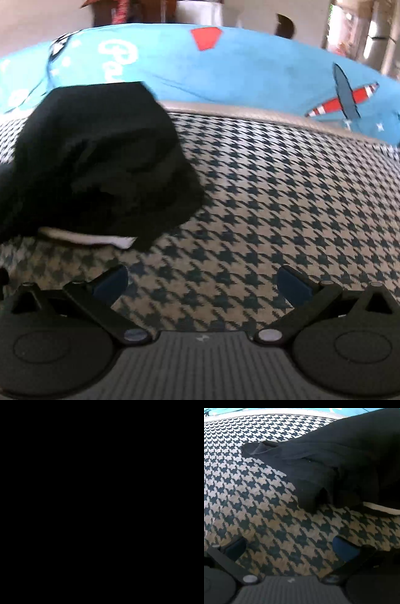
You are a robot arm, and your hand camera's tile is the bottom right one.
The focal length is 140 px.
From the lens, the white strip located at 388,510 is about 0.158 m away.
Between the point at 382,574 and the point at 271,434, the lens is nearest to the point at 382,574.
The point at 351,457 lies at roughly 0.128 m from the camera.
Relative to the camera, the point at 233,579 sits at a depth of 0.053 m.
